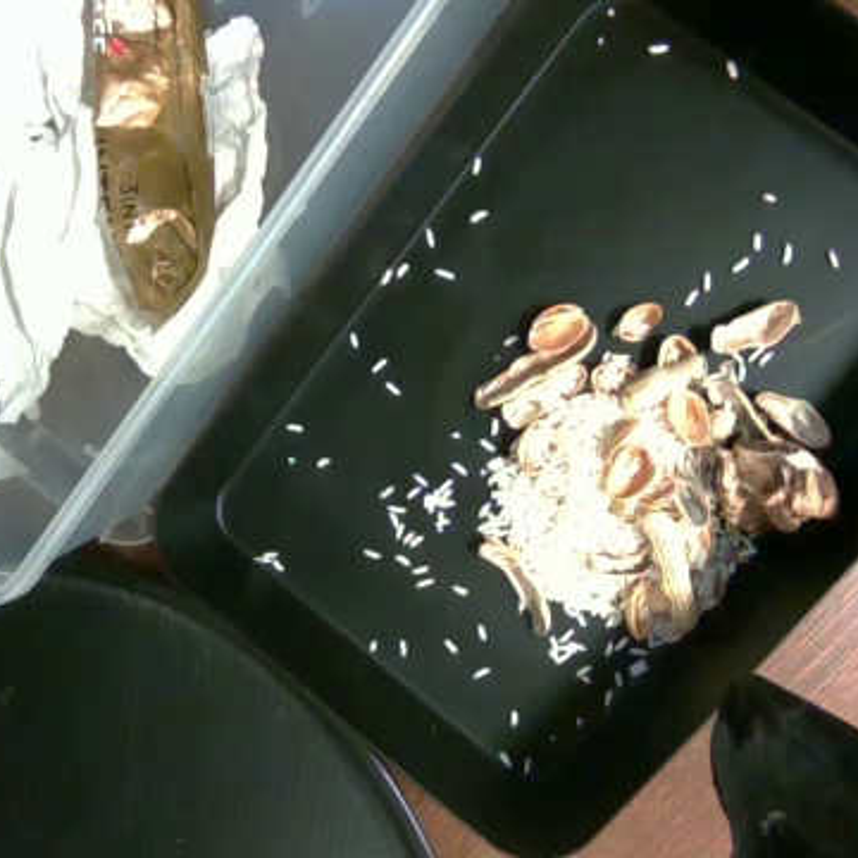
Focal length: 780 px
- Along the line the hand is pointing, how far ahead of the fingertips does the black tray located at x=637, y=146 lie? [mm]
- 216 mm from the fingertips.
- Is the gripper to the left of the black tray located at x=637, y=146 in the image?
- yes
